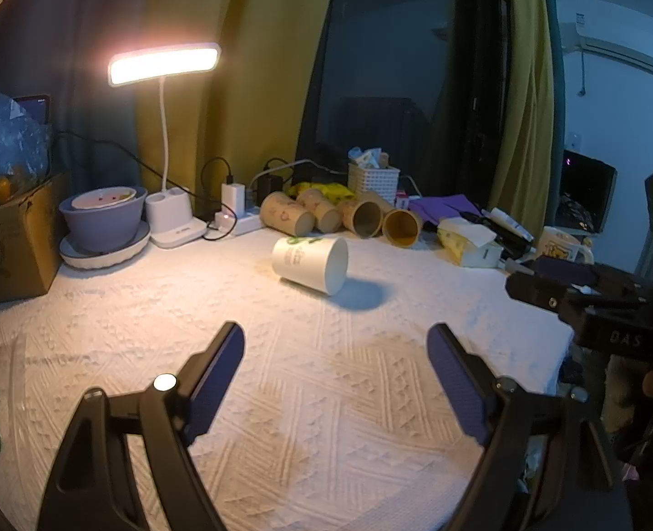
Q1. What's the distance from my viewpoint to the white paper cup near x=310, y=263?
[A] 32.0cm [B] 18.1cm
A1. [A]

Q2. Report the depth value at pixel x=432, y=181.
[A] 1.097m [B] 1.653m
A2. [A]

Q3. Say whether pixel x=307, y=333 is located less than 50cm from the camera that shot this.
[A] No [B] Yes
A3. [B]

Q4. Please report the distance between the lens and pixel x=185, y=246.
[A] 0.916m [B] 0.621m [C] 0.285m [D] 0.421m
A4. [D]

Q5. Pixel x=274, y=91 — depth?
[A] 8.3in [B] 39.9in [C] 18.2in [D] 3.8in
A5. [C]

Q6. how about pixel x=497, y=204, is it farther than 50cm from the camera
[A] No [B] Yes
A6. [B]

